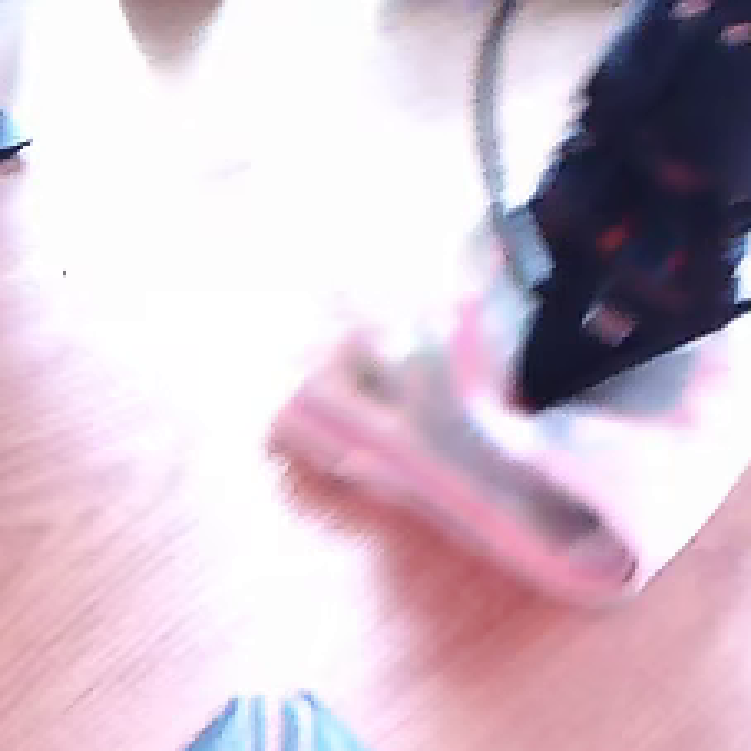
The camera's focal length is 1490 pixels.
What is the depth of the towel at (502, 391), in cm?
46.8
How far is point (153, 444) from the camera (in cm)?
43.5
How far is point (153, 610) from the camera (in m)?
0.39
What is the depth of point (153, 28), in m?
0.64
